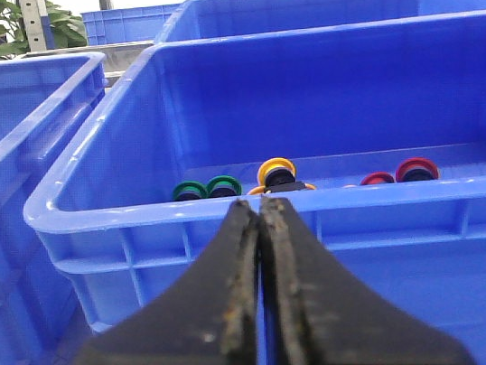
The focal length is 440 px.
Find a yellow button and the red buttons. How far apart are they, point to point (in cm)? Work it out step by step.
Yellow button: pixel (276, 172), depth ~ 42.5 cm
Red buttons: pixel (403, 173), depth ~ 42.5 cm
Gap across the image ~ 12.1 cm
Depth gap = 42.5 - 42.5 = 0.0 cm
Straight-line distance = sqrt(gap across the image**2 + depth gap**2) = sqrt(12.1**2 + 0.0**2) = 12.1 cm
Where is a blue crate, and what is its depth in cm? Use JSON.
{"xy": [104, 212], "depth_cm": 21.4}
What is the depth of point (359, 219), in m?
0.214
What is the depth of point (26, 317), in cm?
30.1
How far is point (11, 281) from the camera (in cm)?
28.9
